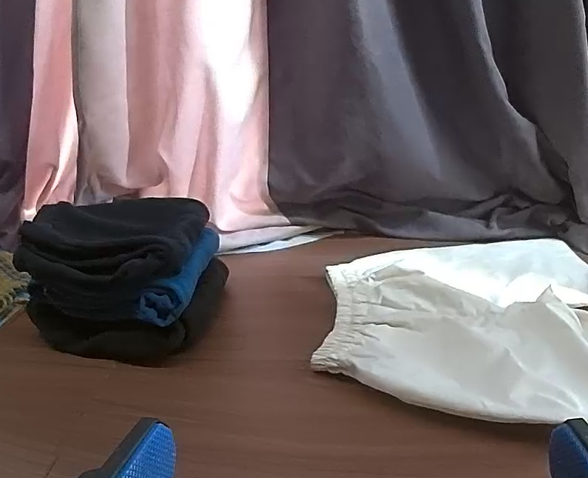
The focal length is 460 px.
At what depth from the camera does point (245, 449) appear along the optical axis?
37.2 cm

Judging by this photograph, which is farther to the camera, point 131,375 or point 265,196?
point 265,196

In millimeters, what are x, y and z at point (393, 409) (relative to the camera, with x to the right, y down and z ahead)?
(92, 161, 397)

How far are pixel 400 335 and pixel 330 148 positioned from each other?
337 mm

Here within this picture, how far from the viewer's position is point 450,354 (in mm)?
444

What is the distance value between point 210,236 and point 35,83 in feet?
1.51

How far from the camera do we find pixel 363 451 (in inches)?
13.96

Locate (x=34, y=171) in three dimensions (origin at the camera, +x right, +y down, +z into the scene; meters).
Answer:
(-0.518, -0.145, 0.781)

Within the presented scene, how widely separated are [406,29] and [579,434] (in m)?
0.66

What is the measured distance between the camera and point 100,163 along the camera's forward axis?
702 mm

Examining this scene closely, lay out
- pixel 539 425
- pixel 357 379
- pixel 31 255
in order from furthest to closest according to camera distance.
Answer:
pixel 31 255 > pixel 357 379 > pixel 539 425

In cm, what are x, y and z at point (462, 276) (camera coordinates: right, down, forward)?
(23.6, 5.1, 59.9)

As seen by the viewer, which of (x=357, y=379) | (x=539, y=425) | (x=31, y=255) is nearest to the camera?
(x=539, y=425)

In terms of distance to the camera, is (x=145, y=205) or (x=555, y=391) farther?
(x=145, y=205)

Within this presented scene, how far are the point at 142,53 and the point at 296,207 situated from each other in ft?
1.24

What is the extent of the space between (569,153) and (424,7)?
0.32 metres

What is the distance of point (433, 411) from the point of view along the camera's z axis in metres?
0.39

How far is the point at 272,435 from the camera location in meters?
0.39

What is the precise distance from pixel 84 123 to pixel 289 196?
0.37m

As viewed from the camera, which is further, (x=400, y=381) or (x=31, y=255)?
(x=31, y=255)

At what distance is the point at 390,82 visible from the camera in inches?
24.60

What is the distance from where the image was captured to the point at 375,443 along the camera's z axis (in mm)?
362

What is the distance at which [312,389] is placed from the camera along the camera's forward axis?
1.435 ft
